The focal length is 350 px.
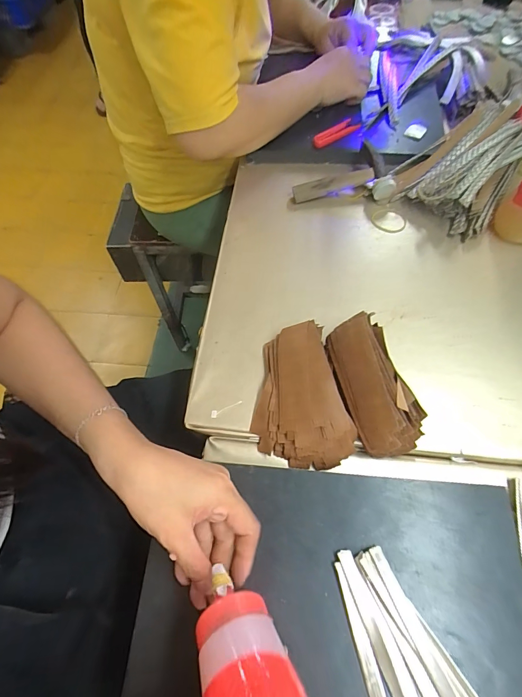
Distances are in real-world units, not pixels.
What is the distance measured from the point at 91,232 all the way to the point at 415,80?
4.420 ft

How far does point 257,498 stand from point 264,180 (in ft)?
1.491

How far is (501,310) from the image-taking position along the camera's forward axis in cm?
41.8

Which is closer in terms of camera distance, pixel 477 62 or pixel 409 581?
pixel 409 581

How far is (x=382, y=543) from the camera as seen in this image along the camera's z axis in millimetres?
292

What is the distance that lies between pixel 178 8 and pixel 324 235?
29.4 centimetres

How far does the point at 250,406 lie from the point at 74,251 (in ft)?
4.873

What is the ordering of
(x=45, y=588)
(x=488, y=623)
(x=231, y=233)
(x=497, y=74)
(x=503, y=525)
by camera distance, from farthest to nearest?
(x=497, y=74)
(x=231, y=233)
(x=45, y=588)
(x=503, y=525)
(x=488, y=623)

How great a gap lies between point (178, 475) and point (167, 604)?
112 mm

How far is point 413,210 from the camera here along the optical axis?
0.494 meters

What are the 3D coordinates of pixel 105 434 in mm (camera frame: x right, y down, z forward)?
(-119, 66, 272)

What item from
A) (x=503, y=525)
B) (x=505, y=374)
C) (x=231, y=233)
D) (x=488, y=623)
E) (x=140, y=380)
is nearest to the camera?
(x=488, y=623)

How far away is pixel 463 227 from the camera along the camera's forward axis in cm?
46.0

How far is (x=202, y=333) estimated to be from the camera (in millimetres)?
415

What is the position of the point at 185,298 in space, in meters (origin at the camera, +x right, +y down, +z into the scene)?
(-0.257, -0.170, 1.211)

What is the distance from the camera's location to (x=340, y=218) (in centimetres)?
49.2

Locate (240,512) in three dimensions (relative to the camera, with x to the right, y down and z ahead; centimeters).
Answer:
(-1.5, 12.0, 25.9)

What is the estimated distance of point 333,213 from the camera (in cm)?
49.7

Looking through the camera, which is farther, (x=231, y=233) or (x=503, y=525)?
(x=231, y=233)

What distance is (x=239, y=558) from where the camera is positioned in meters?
0.262

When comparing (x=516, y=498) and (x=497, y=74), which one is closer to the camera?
(x=516, y=498)

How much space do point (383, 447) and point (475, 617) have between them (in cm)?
13.5

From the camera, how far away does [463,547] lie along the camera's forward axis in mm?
289
